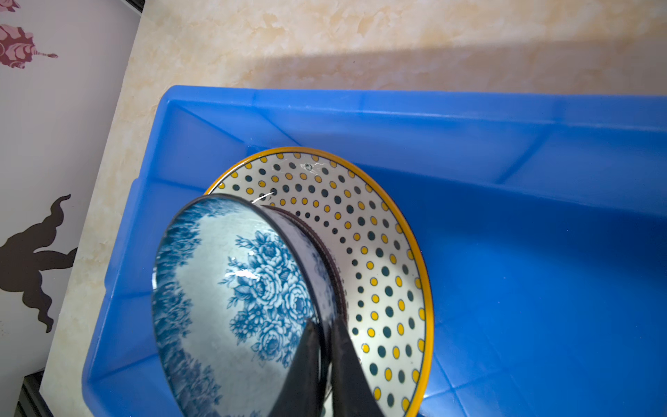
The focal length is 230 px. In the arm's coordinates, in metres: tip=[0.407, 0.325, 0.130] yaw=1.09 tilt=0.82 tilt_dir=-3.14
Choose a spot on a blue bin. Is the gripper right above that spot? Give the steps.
Blue bin: pixel (524, 183)
Spot straight below the gripper: (371, 300)
Gap right in the image ≈ 0.098 m
Gap up in the image ≈ 0.067 m
Image right, in the arm's axes = (cos(yaw), sin(yaw)) = (cos(1.09), sin(1.09)) = (0.462, 0.887)
Image up, in the arm's axes = (-sin(yaw), cos(yaw)) = (-0.887, 0.462)
Move = gap right × image right + gap up × image up = 0.098 × (0.462, 0.887) + 0.067 × (-0.887, 0.462) = (-0.014, 0.118) m
New position = tip + move = (0.407, 0.325) + (-0.014, 0.118) = (0.393, 0.443) m
Distance to move = √((-0.014)² + 0.118²) = 0.119 m
Lined up (within 0.02 m)? 0.119 ≥ 0.02, so no
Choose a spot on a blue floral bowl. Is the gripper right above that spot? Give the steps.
Blue floral bowl: pixel (241, 277)
Spot straight below the gripper: (371, 300)
Gap right in the image ≈ -0.073 m
Gap up in the image ≈ 0.016 m
Image right, in the arm's axes = (cos(yaw), sin(yaw)) = (cos(1.09), sin(1.09)) = (0.462, 0.887)
Image up, in the arm's axes = (-sin(yaw), cos(yaw)) = (-0.887, 0.462)
Move = gap right × image right + gap up × image up = -0.073 × (0.462, 0.887) + 0.016 × (-0.887, 0.462) = (-0.048, -0.057) m
New position = tip + move = (0.407, 0.325) + (-0.048, -0.057) = (0.359, 0.268) m
Distance to move = √((-0.048)² + (-0.057)²) = 0.075 m
Lined up (within 0.02 m)? 0.075 ≥ 0.02, so no
